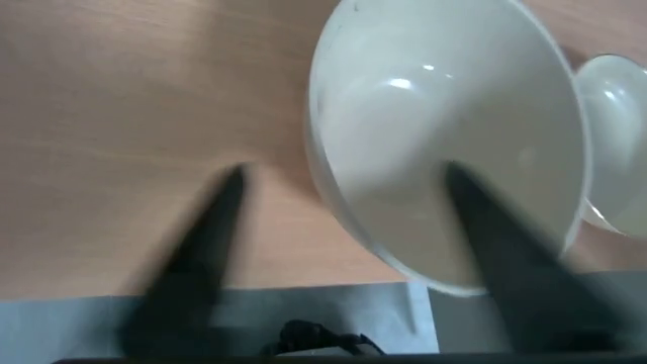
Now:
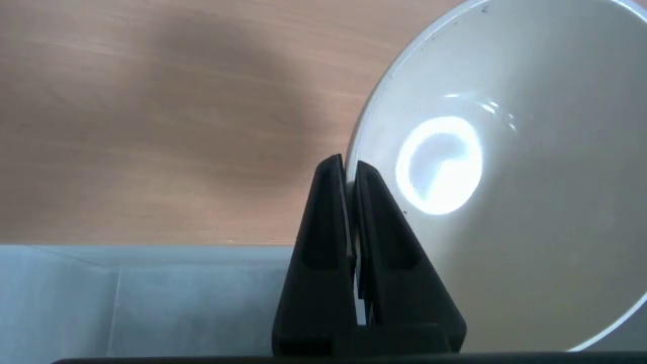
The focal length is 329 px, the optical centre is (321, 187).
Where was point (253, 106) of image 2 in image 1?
[274, 75]
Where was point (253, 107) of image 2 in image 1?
[274, 77]
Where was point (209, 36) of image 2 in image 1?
out of view
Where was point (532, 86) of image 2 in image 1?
out of view
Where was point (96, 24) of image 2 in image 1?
out of view
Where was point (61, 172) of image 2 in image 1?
out of view
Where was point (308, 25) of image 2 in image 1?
out of view
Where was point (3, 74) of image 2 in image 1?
out of view
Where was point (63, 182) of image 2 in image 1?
out of view
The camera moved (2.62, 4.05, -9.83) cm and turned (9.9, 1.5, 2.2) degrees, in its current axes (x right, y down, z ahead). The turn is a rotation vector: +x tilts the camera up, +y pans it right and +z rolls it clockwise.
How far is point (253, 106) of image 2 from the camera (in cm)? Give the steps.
In image 1: (274, 75)
Lens distortion: small
With the camera's turn undone = (274, 75) rotated by (-9.9, -1.5, -2.2) degrees = (264, 137)
Disparity in y = 137 - 106 = 31 px
Pixels from centre = 137 - 187 = -50 px
Depth = (focal length · move down - pixels from centre · move ahead) / disparity = (329 · 4.05 - (-50) · (-9.83)) / 31 = (1332.45 - 491.5) / 31 = 840.95 / 31 = 27.1 cm
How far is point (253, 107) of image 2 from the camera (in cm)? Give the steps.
In image 1: (274, 77)
Lens distortion: small
With the camera's turn undone = (274, 77) rotated by (-9.9, -1.5, -2.2) degrees = (264, 139)
Disparity in y = 139 - 107 = 32 px
Pixels from centre = 139 - 187 = -48 px
Depth = (focal length · move down - pixels from centre · move ahead) / disparity = (329 · 4.05 - (-48) · (-9.83)) / 32 = (1332.45 - 471.84) / 32 = 860.61 / 32 = 26.9 cm
